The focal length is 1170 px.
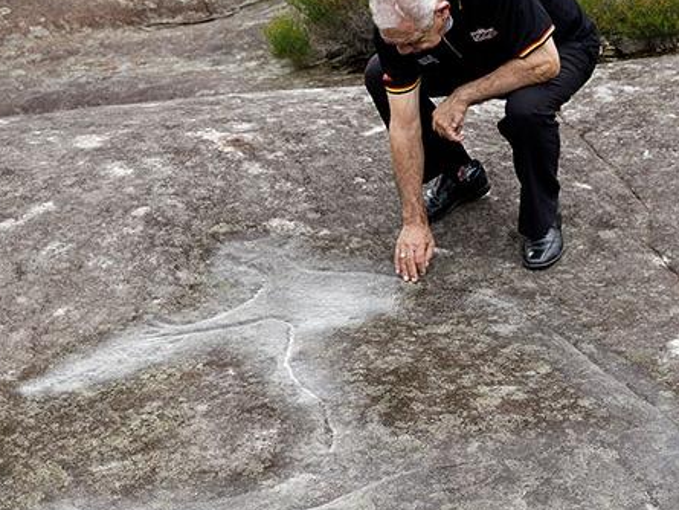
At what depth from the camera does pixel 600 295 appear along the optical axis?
3.63 meters

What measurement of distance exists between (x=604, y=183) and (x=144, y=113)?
2007mm

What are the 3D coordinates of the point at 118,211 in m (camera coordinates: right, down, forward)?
(-0.78, -0.15, 4.11)

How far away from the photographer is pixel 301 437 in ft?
9.93

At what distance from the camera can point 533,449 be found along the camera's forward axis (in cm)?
289

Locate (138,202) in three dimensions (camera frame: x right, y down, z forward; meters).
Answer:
(-0.72, -0.19, 4.16)

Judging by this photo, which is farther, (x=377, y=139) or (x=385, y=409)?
(x=377, y=139)

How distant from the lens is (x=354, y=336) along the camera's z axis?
3.50 m

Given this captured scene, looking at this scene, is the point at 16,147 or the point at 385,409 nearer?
the point at 385,409

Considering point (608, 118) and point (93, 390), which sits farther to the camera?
point (608, 118)

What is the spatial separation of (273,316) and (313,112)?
1446 millimetres

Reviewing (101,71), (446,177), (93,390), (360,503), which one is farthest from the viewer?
(101,71)

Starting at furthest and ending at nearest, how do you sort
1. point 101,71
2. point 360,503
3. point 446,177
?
point 101,71, point 446,177, point 360,503

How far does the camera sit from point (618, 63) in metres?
5.58

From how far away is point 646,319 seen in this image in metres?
3.46

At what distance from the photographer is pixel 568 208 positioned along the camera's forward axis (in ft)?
13.5

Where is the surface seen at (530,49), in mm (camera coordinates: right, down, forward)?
(599, -644, 3675)

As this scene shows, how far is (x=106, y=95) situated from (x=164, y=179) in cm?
249

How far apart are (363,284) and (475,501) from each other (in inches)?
47.0

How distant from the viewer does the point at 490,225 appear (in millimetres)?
4100

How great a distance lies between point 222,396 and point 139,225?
1030 mm

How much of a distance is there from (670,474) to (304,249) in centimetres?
162

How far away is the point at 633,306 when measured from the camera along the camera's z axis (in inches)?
140
